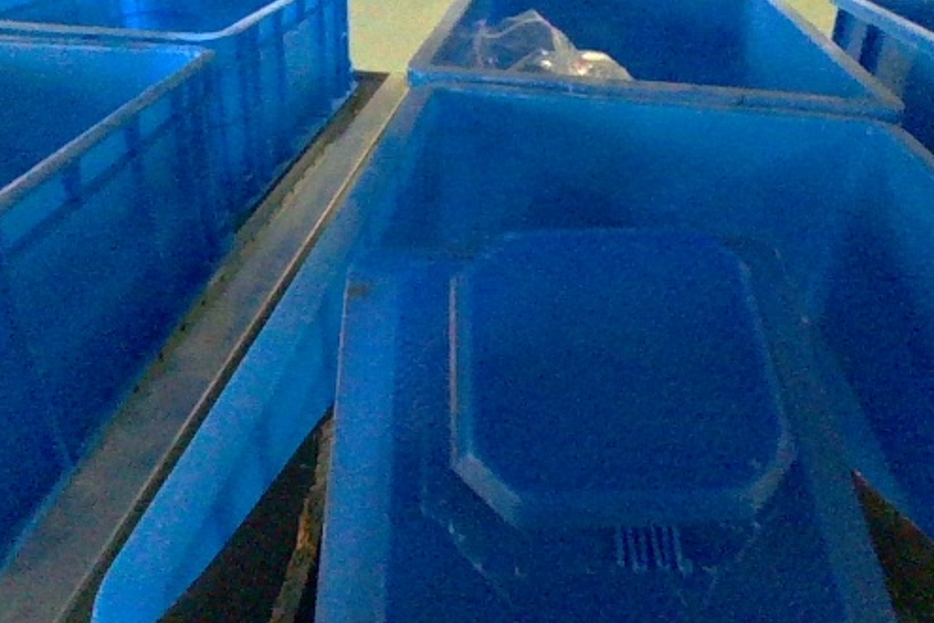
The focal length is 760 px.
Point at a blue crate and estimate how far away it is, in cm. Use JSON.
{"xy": [782, 61], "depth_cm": 75.9}
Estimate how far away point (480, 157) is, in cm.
53.9
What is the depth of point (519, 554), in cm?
6.1
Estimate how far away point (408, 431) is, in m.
0.066
